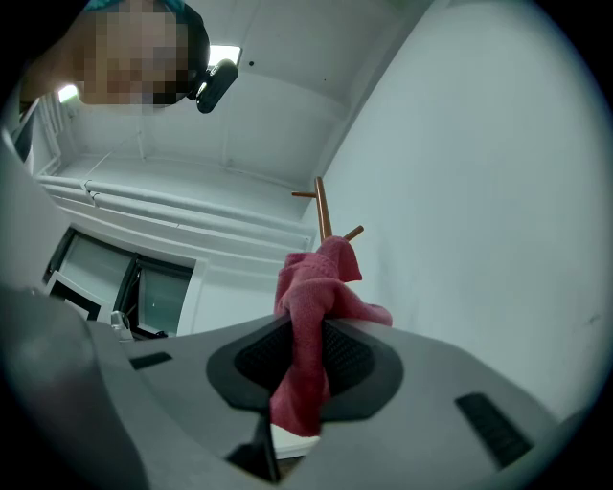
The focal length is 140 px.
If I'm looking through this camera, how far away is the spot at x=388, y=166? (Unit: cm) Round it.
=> I'd estimate 54 cm.
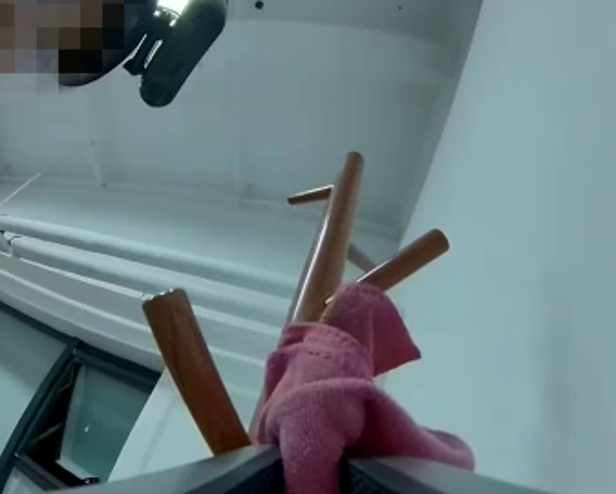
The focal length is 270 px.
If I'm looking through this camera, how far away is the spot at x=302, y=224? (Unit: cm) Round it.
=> I'd estimate 203 cm.
